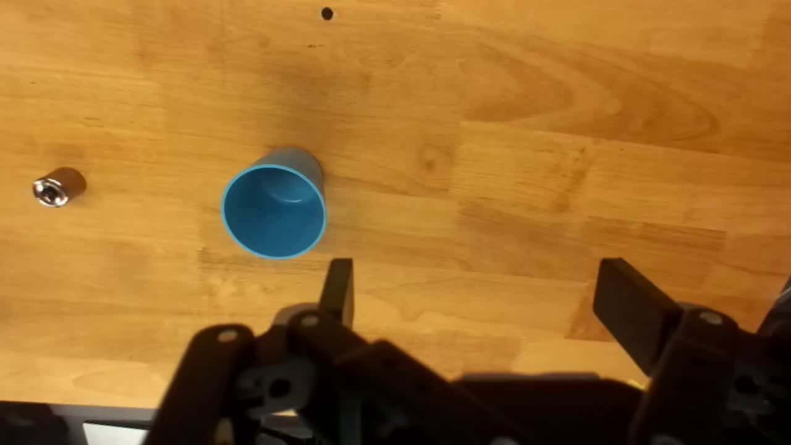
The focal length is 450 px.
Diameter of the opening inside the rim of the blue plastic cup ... 0.072 metres
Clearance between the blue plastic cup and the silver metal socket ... 0.144 metres
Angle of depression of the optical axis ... 64°
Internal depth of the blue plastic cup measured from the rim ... 0.079 metres
